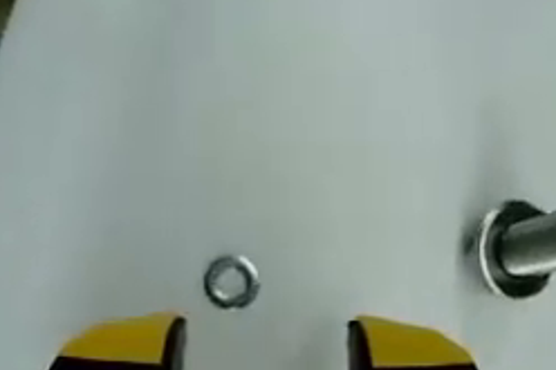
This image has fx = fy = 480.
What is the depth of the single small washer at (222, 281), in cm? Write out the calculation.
True size ~ 2.0 cm
Opposite edges: (202, 281), (258, 281)
Apparent size = 258 - 202 = 56 px
Depth = focal length * true size / apparent size = 480 * 2.0 / 56 = 17.1 cm
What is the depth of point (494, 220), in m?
0.149
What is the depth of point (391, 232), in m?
0.165
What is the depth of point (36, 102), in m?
0.187
